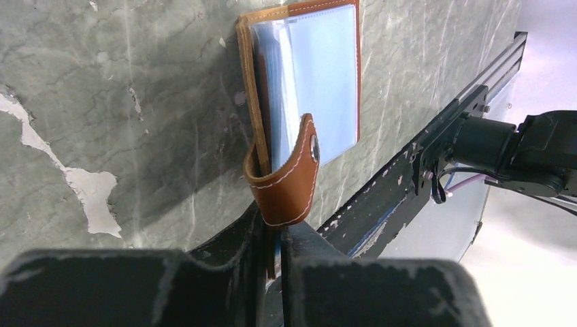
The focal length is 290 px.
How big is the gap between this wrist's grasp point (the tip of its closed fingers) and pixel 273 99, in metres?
0.056

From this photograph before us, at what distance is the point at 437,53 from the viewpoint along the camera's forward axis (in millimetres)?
299

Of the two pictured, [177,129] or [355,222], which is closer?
[177,129]

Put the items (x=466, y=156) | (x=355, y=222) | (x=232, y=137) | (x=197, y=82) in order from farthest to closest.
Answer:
(x=466, y=156) > (x=355, y=222) > (x=232, y=137) > (x=197, y=82)

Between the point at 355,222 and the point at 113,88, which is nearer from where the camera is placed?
the point at 113,88

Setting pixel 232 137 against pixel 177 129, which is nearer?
pixel 177 129

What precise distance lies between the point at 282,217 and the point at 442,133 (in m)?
0.321

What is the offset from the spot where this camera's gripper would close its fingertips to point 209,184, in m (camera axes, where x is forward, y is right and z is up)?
(0.011, -0.037, 0.007)

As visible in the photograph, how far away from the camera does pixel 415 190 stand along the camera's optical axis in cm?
36.4

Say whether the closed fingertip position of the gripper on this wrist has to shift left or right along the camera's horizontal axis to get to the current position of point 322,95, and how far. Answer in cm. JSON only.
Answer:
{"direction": "right", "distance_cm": 2.7}

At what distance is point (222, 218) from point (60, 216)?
79 millimetres

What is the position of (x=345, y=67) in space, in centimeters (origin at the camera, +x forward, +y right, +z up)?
(18.5, 3.7, 6.2)

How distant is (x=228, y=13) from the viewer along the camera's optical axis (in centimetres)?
13.7

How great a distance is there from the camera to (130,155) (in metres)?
0.127

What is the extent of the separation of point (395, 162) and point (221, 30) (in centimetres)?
23.3

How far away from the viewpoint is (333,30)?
170 millimetres

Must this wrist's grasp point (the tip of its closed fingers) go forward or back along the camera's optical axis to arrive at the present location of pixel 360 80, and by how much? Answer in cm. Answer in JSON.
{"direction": "forward", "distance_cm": 5.4}

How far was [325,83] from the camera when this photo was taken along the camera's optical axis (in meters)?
0.174

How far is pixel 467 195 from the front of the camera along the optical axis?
60.1 centimetres

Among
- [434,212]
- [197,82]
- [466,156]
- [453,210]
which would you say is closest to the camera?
[197,82]

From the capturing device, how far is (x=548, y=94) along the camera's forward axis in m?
0.534

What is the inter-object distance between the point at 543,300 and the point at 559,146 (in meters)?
0.786

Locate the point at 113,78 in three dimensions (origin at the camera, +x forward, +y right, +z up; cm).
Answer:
(11.4, -6.8, 3.4)

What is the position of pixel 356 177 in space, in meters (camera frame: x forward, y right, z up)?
(0.266, 0.062, -0.011)

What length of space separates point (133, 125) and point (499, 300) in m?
1.094

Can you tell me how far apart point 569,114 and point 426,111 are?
13.7 cm

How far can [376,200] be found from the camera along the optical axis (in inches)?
12.10
